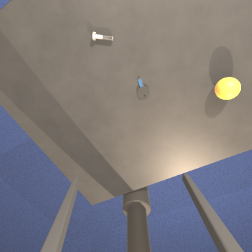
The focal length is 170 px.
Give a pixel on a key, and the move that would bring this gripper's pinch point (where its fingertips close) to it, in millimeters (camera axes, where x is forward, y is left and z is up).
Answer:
(142, 90), offset (250, -33, 120)

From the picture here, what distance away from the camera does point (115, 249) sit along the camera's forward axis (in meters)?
2.180

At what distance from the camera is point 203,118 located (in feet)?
1.392

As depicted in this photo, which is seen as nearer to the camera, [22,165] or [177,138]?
[177,138]

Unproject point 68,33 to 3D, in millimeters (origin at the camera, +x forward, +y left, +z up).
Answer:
(338, 113, 182)

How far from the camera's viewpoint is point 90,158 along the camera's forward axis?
0.484 meters

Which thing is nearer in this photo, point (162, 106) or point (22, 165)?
point (162, 106)

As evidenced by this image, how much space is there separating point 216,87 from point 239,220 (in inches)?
82.39

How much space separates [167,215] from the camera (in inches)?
72.93

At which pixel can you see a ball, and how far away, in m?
[228,88], 0.347 m

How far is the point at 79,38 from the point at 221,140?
0.408 metres

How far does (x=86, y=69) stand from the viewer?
37.1cm

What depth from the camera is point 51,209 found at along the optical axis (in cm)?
184.5

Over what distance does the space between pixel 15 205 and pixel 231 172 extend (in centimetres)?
215.5

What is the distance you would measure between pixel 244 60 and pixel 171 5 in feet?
0.599

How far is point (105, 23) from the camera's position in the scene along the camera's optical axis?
0.331m

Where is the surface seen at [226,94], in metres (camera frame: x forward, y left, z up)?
(0.353, -0.195, 0.062)

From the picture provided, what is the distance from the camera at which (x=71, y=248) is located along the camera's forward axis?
2.196 m

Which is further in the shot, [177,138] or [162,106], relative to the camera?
[177,138]

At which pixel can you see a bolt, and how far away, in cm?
(101, 36), 33.3 cm
